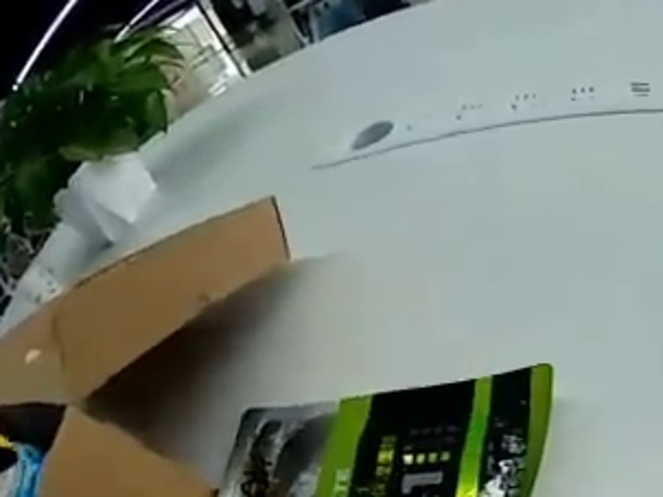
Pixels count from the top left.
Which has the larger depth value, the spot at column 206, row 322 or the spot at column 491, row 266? spot at column 206, row 322
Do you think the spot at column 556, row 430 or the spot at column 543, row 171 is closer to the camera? spot at column 556, row 430
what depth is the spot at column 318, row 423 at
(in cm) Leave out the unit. 18.4
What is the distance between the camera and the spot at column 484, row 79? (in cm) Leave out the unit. 37.7
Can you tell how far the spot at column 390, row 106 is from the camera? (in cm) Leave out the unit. 42.4
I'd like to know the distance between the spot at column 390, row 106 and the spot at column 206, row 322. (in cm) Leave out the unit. 25.2
